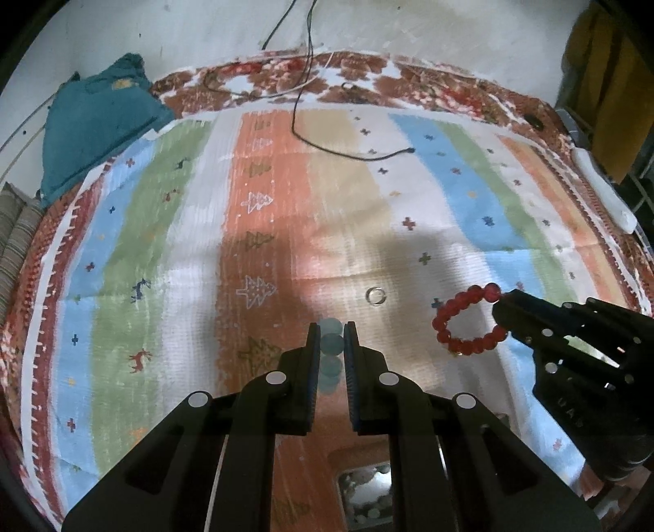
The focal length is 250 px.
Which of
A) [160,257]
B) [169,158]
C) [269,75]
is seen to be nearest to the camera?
[160,257]

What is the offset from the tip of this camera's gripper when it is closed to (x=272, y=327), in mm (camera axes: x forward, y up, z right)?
(99, -20, -56)

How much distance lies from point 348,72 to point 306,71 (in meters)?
0.12

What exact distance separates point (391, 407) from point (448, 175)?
412 millimetres

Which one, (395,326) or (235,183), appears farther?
(235,183)

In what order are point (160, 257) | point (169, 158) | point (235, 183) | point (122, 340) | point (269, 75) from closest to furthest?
point (122, 340), point (160, 257), point (235, 183), point (169, 158), point (269, 75)

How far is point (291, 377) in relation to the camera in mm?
79

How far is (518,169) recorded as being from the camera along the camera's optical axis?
0.44 metres

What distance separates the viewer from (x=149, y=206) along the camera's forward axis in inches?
11.64

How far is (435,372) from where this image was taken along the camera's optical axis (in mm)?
218

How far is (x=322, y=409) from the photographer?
0.19 metres

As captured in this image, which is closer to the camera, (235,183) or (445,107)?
(235,183)

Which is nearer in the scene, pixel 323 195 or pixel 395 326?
pixel 395 326

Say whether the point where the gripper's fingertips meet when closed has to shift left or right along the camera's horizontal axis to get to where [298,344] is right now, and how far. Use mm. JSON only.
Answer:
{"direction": "left", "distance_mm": 30}

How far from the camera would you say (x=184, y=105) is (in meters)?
0.47

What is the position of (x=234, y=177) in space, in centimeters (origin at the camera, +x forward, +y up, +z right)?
(32.9, 13.4, -14.1)

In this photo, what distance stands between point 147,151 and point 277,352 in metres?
0.46

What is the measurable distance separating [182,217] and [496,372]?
16.65 inches

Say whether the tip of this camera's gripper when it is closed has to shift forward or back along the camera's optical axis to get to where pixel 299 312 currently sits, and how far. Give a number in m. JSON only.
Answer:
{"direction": "forward", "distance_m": 0.110}

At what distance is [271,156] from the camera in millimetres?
360

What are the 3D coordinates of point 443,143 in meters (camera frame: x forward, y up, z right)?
(0.439, 0.264, 0.234)

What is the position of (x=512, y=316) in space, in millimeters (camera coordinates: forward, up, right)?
(125, -29, 112)

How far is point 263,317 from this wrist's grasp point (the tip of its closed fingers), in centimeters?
12.3

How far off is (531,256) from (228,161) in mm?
500

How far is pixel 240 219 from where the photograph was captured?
0.29m

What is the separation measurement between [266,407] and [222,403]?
0.055ft

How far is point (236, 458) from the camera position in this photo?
0.04 m
